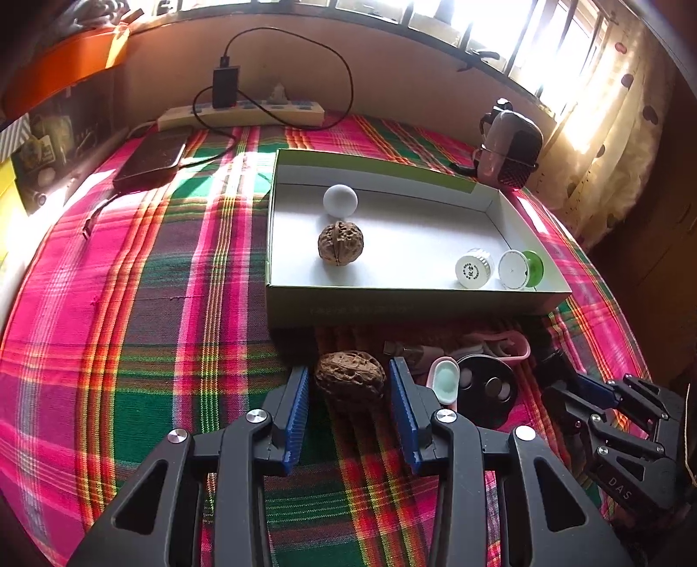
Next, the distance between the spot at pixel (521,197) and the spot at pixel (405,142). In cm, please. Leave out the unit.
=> 23.1
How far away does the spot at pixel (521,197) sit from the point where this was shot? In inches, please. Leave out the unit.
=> 15.4
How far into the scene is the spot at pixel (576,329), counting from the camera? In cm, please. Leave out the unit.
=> 20.3
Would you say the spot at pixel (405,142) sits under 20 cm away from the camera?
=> no
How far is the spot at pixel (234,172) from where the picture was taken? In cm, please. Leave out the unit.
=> 22.2
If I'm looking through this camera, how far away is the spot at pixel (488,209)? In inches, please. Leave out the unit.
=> 10.9
